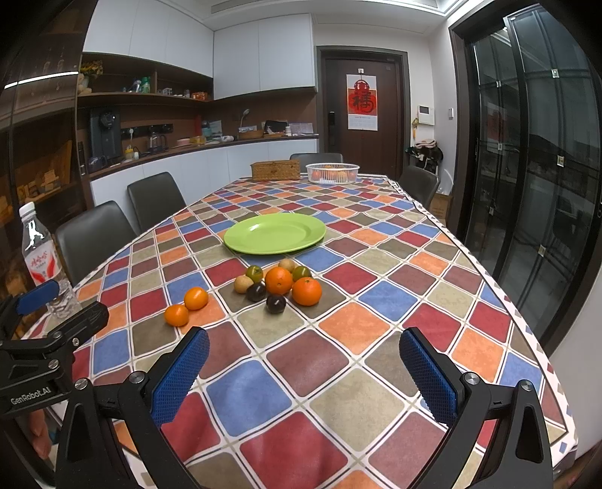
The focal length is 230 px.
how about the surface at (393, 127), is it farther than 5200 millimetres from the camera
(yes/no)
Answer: No.
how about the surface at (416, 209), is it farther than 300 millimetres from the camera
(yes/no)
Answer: Yes.
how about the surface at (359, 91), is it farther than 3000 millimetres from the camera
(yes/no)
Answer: No.
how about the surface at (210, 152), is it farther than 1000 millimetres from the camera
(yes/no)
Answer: Yes.
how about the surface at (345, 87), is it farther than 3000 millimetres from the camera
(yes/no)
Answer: No.
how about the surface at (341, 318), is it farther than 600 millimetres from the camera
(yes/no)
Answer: No.
